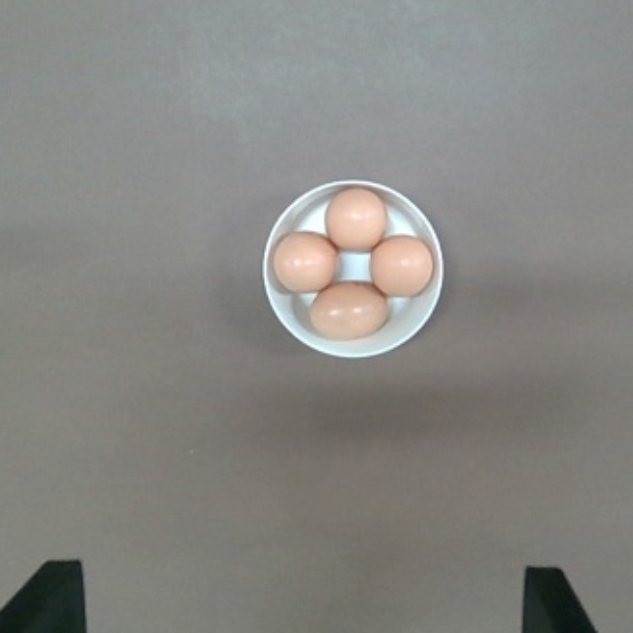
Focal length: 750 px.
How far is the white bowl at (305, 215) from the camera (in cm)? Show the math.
Physical span ≈ 12.1 cm
Opposite edges: (290, 331), (416, 205)
Apparent span = √((416 - 290)² + (331 - 205)²) = 178 px
Distance = focal length × physical span / apparent span = 750 × 12.1 / 178 = 51.0 cm
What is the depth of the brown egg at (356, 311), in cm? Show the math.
Physical span ≈ 5.1 cm
Opposite edges: (311, 311), (386, 311)
Apparent span = 386 - 311 = 75 px
Distance = focal length × physical span / apparent span = 750 × 5.1 / 75 = 51.0 cm
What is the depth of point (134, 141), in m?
0.53
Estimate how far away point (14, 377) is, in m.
0.57
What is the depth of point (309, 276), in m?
0.50
